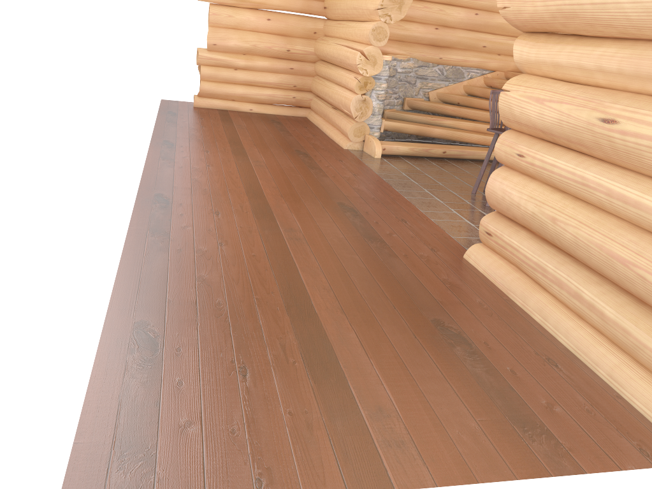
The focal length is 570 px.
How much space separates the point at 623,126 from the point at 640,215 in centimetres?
55

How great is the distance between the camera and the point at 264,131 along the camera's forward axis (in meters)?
9.84

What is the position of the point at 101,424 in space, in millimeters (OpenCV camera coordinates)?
(-1012, 811, 2542)

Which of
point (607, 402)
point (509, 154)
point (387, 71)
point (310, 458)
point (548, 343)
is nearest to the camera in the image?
point (310, 458)

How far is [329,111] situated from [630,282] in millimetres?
7739

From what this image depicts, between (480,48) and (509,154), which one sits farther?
(480,48)

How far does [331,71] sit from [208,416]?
28.2ft

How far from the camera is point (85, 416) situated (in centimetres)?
258

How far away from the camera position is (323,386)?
3017 mm

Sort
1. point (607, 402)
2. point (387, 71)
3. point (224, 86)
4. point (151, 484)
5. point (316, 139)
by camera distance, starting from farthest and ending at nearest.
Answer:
point (224, 86) > point (316, 139) > point (387, 71) > point (607, 402) > point (151, 484)

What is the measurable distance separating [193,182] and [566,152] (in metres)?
3.96

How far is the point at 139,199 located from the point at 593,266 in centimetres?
408

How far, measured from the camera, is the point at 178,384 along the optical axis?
2.89 m

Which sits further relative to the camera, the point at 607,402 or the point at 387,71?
the point at 387,71

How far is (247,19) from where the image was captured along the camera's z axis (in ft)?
36.0

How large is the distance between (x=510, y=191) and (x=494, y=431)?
2.29 m

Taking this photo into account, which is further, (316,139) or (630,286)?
(316,139)

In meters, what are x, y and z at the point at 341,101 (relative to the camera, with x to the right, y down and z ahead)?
(0.26, -2.38, 9.39)

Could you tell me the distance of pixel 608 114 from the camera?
3.54m

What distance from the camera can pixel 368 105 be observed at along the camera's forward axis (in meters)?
8.95

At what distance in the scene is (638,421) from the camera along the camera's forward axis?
3064 millimetres

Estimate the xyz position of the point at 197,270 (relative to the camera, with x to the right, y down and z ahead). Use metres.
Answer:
(-0.95, 0.19, 4.19)

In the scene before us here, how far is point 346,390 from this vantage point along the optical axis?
3.01m
